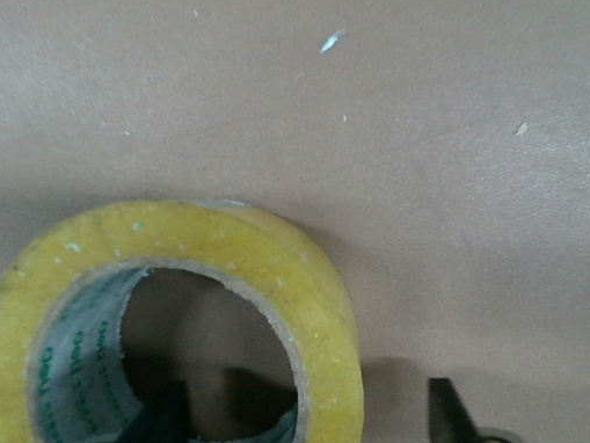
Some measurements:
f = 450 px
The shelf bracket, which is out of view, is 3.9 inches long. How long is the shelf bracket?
3.9 inches

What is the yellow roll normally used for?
It is normally used for sticking things together or sealing packages.

In gripper terms, how much left/right and up/down until the tool tip points at the grey core at pixel x=86, y=370? Give it in inches. Round it. Reply in plain English.
The alignment correction needed for the grey core at pixel x=86, y=370 in the end effector's frame is 3 inches to the left and 1 inch up.

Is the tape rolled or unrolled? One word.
Rolled

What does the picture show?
A roll of yellowish tape lies on a plain brownish surface with a few small pale specks, and dark gripper parts show at the bottom edge.

